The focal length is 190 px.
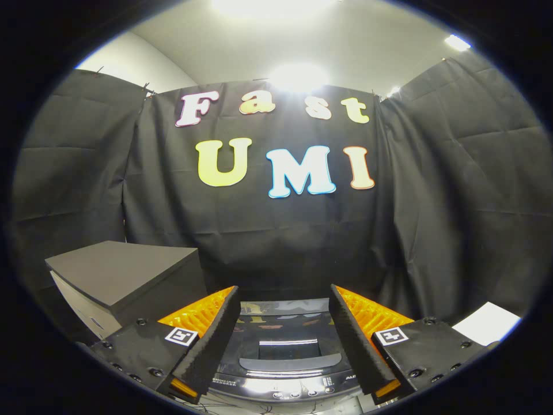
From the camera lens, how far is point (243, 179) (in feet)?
2.488

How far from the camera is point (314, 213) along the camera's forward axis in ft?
2.500

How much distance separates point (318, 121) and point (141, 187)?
90.6 cm

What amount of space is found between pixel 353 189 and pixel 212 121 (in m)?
0.747

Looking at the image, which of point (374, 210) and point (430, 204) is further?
point (374, 210)

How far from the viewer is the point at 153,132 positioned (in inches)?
28.88

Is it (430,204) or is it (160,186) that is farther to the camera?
(160,186)

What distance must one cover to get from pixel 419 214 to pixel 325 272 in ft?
1.607

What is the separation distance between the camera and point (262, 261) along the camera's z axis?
0.728 m

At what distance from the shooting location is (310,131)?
2.609 feet

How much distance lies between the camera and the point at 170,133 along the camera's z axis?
73.7 centimetres

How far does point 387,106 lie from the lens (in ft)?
2.593

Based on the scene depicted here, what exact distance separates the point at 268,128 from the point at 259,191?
33.9 cm

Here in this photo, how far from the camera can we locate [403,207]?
0.641 meters

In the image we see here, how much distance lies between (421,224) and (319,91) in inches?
35.67

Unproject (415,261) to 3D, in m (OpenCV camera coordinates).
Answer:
(0.546, 0.242, 0.567)

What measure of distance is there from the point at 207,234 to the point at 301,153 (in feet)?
1.822

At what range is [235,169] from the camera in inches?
29.96

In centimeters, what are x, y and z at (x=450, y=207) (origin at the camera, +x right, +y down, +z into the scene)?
(64.2, -0.9, 48.0)

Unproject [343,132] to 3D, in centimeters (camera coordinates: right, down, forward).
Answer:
(31.4, -41.8, 80.7)
